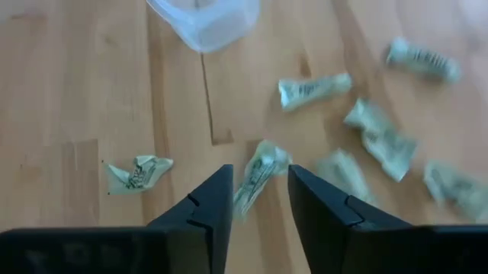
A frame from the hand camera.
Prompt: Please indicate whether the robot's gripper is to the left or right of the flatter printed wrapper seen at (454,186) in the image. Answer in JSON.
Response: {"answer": "left"}

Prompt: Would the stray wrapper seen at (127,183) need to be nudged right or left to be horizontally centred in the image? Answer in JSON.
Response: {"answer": "right"}

